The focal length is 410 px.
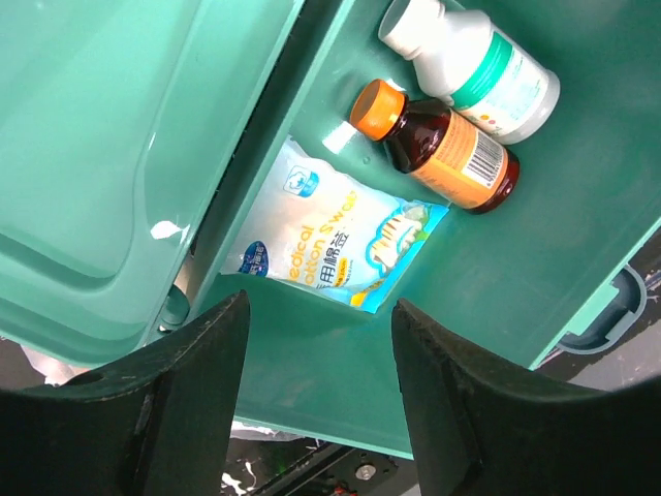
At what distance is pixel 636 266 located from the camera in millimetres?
351

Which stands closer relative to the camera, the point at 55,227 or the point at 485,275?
the point at 55,227

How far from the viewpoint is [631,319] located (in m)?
0.183

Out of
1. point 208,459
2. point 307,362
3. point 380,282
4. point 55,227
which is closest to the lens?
point 208,459

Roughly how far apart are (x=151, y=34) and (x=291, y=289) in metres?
0.186

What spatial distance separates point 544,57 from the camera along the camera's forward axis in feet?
0.714

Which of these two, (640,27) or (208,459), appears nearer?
(208,459)

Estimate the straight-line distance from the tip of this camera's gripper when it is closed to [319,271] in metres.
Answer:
0.095

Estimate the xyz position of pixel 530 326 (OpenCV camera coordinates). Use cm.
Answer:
(10.2, 3.7, 19.8)

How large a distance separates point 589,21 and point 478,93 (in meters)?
0.052

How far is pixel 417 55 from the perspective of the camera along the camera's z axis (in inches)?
7.95

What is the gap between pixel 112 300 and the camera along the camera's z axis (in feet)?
0.488

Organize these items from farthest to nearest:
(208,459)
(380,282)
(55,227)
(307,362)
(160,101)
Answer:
(380,282) > (307,362) > (55,227) > (160,101) > (208,459)

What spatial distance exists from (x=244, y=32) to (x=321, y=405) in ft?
0.535

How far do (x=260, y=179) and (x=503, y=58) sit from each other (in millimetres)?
150

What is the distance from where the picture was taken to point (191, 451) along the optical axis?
0.282ft

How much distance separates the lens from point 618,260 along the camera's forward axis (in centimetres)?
17.1

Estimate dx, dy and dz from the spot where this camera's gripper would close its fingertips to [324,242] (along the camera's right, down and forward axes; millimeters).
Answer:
(3, -24, 86)

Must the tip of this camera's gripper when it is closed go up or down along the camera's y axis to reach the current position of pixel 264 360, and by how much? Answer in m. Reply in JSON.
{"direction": "down", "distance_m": 0.036}

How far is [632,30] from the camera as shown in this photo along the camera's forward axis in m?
0.162

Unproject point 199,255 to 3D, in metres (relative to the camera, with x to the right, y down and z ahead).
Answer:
(-0.043, 0.002, 0.141)

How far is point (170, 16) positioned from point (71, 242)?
0.090 meters

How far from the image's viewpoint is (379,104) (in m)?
0.207

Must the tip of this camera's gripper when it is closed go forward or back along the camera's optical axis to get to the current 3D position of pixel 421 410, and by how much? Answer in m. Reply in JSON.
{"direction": "back", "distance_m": 0.050}

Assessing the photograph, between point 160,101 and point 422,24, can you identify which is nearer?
point 160,101

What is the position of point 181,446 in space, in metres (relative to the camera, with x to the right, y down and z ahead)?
(-0.028, 0.039, 0.080)

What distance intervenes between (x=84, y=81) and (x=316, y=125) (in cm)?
12.8
